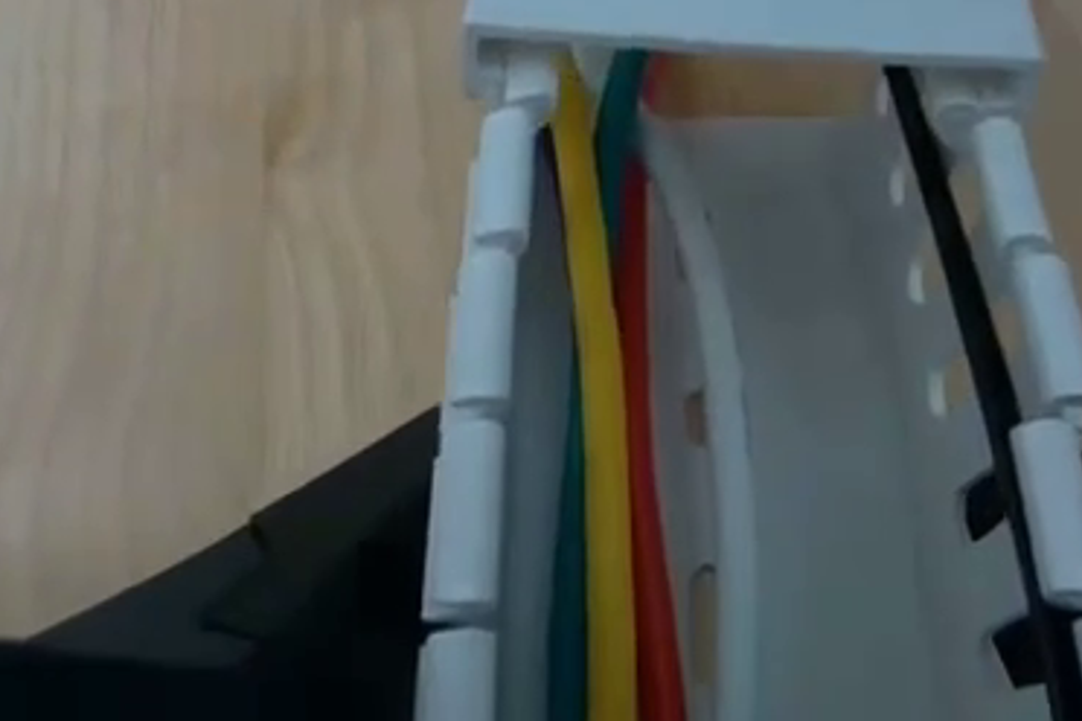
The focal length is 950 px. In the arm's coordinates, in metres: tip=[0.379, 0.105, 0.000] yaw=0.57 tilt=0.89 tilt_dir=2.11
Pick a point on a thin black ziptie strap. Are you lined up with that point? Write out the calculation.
Thin black ziptie strap: at (926, 158)
Spot straight below the gripper: (721, 459)
Offset right in the image: about 0.016 m
Offset up in the image: about 0.016 m
Image right, in the arm's axes = (cos(yaw), sin(yaw)) = (cos(0.57), sin(0.57)) = (0.842, 0.540)
Image up, in the arm's axes = (-sin(yaw), cos(yaw)) = (-0.540, 0.842)
Move = offset right * image right + offset up * image up = 0.016 * (0.842, 0.540) + 0.016 * (-0.540, 0.842) = (0.005, 0.022) m
New position = tip + move = (0.379, 0.105) + (0.005, 0.022) = (0.384, 0.127) m
Length of the move = sqrt(0.005^2 + 0.022^2) = 0.023 m
Lined up (within 0.02 m)? 0.023 >= 0.02, so no
